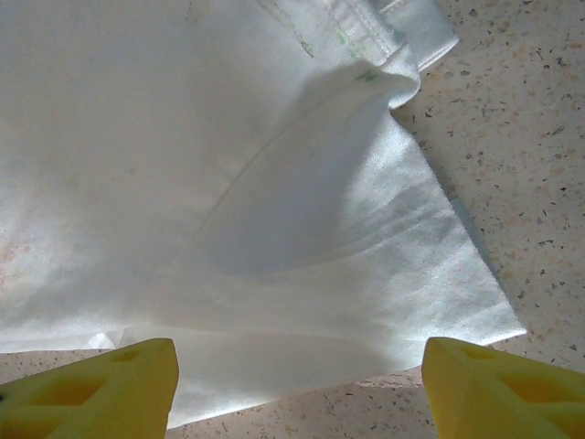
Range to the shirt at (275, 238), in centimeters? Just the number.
18

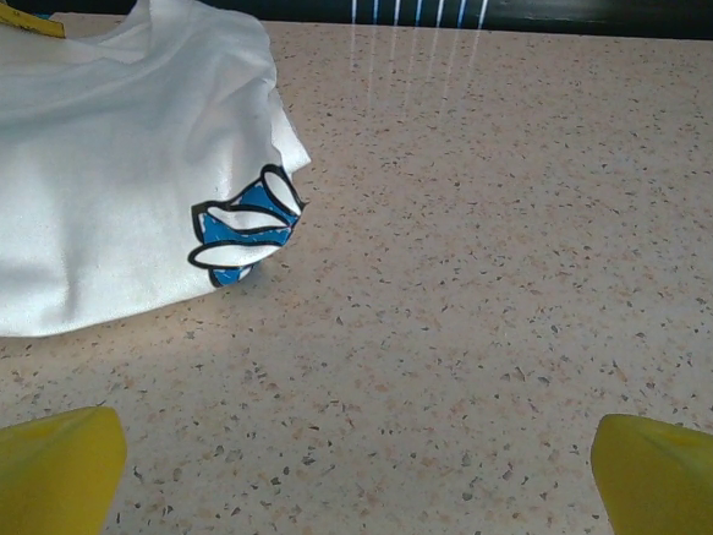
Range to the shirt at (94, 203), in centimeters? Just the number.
17

